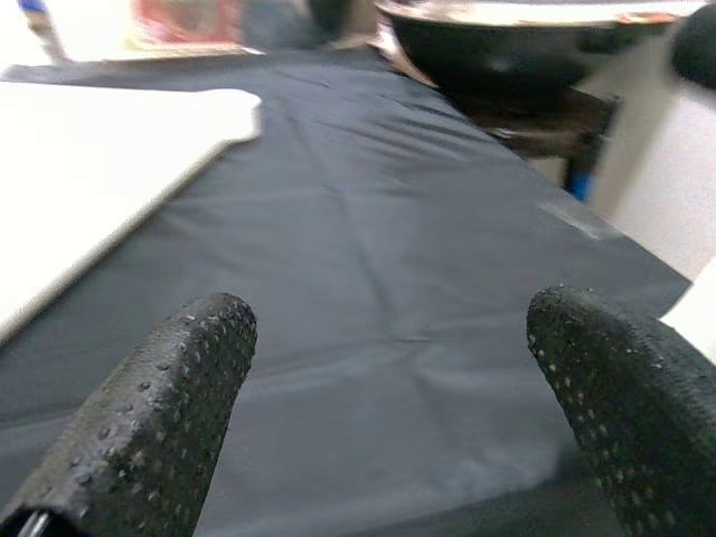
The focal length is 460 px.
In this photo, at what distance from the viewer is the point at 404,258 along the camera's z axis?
298 mm

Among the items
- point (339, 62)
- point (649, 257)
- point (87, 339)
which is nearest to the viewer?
point (87, 339)

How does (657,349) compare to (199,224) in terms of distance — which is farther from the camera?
(199,224)

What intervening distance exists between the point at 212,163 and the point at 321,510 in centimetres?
32.7

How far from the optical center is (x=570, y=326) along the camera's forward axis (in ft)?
0.283

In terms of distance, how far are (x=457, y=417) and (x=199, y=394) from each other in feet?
0.503

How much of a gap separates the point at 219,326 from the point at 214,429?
1.8 cm

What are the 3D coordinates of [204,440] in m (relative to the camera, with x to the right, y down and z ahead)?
(-0.024, 0.027, 0.072)

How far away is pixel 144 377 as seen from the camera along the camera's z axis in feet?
0.216

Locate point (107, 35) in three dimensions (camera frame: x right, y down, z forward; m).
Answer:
(-0.453, -0.424, 0.820)

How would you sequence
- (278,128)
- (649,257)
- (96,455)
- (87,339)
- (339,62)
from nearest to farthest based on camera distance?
(96,455) → (87,339) → (649,257) → (278,128) → (339,62)

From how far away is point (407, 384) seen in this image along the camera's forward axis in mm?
215

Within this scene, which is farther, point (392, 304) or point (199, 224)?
point (199, 224)

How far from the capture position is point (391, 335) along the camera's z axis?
24.1cm

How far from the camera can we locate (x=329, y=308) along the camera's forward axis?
0.844 ft

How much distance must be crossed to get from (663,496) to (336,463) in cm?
13.9

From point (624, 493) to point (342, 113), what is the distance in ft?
1.691

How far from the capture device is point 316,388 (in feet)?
0.696

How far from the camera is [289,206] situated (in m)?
0.353

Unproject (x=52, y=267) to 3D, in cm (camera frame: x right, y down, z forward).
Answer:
(-18.2, -0.1, 27.0)

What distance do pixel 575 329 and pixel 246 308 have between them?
0.217 feet

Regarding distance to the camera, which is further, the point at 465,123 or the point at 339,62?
the point at 339,62

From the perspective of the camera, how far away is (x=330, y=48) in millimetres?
829
